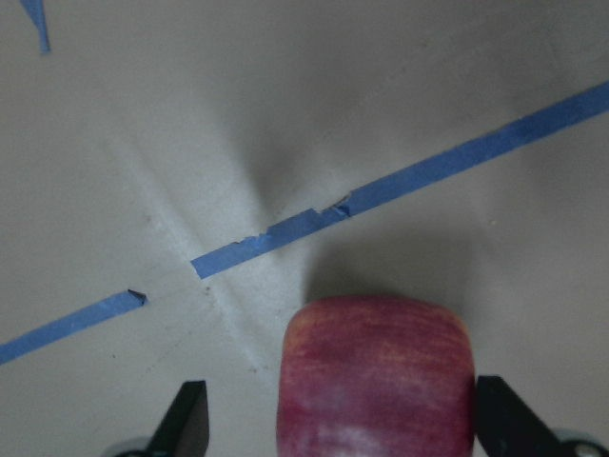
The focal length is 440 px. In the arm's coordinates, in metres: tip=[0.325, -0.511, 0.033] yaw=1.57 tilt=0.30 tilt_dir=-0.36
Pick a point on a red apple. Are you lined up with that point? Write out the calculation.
Red apple: at (377, 380)
Where the gripper would land: (339, 390)
Gap right in the picture ≈ 0.013 m
Gap up in the picture ≈ 0.014 m
Picture right, in the arm's axes = (cos(yaw), sin(yaw)) = (cos(1.57), sin(1.57)) = (0.001, 1.000)
Picture up, in the arm's axes = (-sin(yaw), cos(yaw)) = (-1.000, 0.001)
Move = gap right · picture right + gap up · picture up = 0.013 · (0.001, 1.000) + 0.014 · (-1.000, 0.001) = (-0.014, 0.013) m
Goal = tip + move = (0.325, -0.511) + (-0.014, 0.013) = (0.311, -0.498) m
Length of the move = √((-0.014)² + 0.013²) = 0.019 m
Lined up (within 0.02 m)? 0.019 < 0.02, so yes
